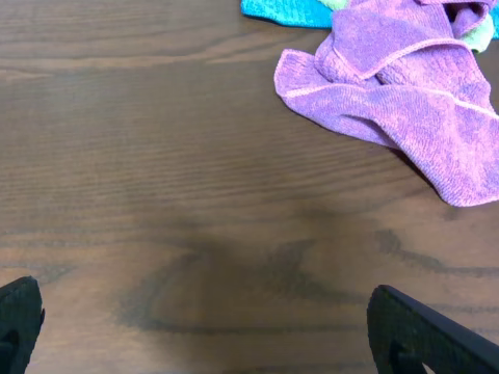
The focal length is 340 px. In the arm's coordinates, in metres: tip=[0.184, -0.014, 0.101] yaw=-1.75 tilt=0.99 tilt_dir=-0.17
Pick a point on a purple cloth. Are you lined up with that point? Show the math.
Purple cloth: at (391, 88)
Where the gripper would land if lowered vertically: (205, 354)
Error right in the image: about 0.132 m
Error up in the image: about 0.167 m
Image right, in the arm's axes = (cos(yaw), sin(yaw)) = (cos(-1.75), sin(-1.75)) = (-0.178, -0.984)
Image up, in the arm's axes = (-sin(yaw), cos(yaw)) = (0.984, -0.178)
Move = error right * image right + error up * image up = 0.132 * (-0.178, -0.984) + 0.167 * (0.984, -0.178) = (0.141, -0.160) m
Target = tip + move = (0.184, -0.014) + (0.141, -0.160) = (0.325, -0.174) m
Distance to move = sqrt(0.141^2 + (-0.160)^2) = 0.213 m
Lined up (within 0.02 m)? 0.213 >= 0.02, so no
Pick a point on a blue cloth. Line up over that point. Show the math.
Blue cloth: at (304, 15)
Where the gripper would land if lowered vertically: (205, 354)
Error right in the image: about 0.100 m
Error up in the image: about 0.313 m
Image right, in the arm's axes = (cos(yaw), sin(yaw)) = (cos(-1.75), sin(-1.75)) = (-0.178, -0.984)
Image up, in the arm's axes = (-sin(yaw), cos(yaw)) = (0.984, -0.178)
Move = error right * image right + error up * image up = 0.100 * (-0.178, -0.984) + 0.313 * (0.984, -0.178) = (0.290, -0.154) m
Target = tip + move = (0.184, -0.014) + (0.290, -0.154) = (0.474, -0.168) m
Distance to move = sqrt(0.290^2 + (-0.154)^2) = 0.328 m
Lined up to begin with (within 0.02 m)? 0.328 >= 0.02, so no
